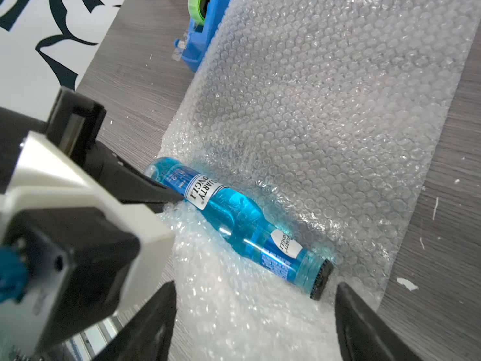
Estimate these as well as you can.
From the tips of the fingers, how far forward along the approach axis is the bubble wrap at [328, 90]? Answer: 17.4 cm
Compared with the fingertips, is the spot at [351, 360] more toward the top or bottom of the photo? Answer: bottom
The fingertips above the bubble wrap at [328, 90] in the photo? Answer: no
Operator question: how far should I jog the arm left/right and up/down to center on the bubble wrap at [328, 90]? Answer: 6.9 cm to the right, then 5.4 cm up
